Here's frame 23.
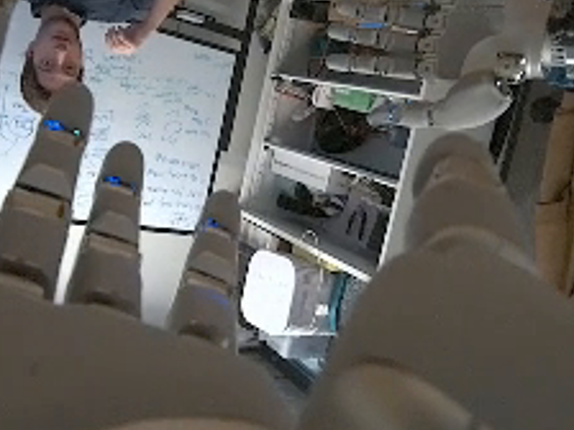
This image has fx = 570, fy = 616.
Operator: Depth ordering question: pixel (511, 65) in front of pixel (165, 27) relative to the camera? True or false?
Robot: True
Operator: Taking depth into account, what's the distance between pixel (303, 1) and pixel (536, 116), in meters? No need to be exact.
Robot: 1.1 meters
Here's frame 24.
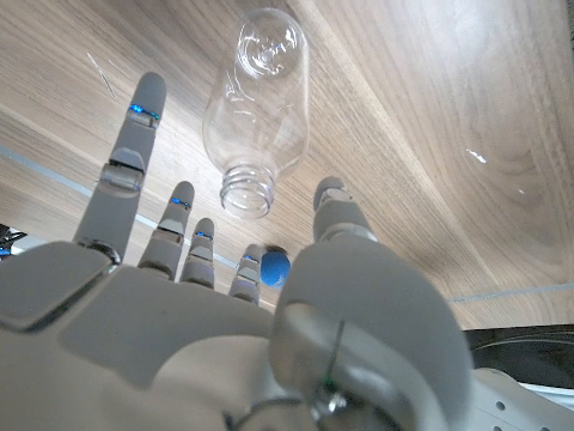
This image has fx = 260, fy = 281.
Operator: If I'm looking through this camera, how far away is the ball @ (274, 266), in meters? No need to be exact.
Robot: 0.4 meters
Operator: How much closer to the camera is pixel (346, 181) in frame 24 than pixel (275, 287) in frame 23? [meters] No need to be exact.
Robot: 2.0 meters
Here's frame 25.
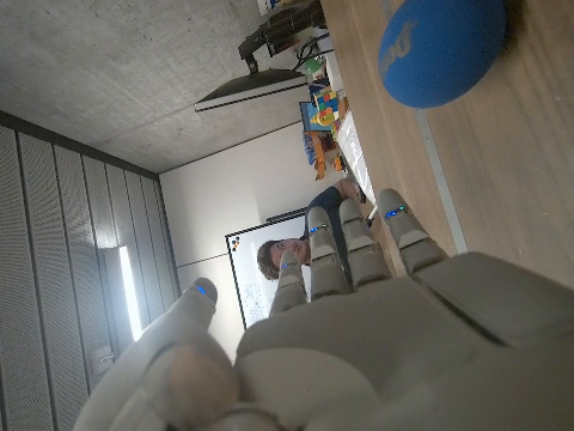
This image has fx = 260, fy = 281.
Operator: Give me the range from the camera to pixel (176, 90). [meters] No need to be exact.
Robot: 1.5 meters
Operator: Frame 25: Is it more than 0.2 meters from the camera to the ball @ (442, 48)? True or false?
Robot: False
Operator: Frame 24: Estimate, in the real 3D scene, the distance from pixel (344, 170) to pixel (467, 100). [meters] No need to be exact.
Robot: 0.1 meters
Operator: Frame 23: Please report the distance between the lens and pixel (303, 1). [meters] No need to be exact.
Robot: 2.6 meters
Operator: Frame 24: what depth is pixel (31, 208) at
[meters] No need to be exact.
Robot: 0.4 meters
